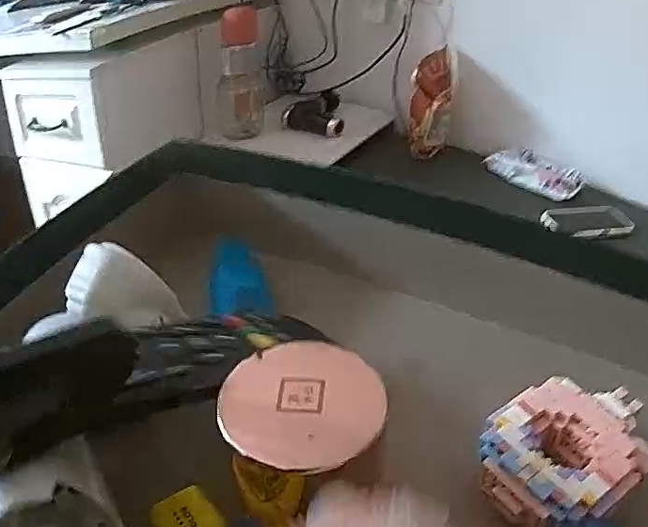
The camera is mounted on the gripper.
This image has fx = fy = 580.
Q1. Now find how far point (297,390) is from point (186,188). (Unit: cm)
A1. 17.3

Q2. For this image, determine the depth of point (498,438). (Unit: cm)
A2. 17.0

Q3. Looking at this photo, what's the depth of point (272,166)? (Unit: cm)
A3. 26.9

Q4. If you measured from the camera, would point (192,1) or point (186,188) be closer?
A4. point (186,188)

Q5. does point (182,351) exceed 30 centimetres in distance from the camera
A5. nope

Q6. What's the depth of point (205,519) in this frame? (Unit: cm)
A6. 16.0

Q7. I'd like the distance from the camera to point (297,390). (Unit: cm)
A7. 15.2

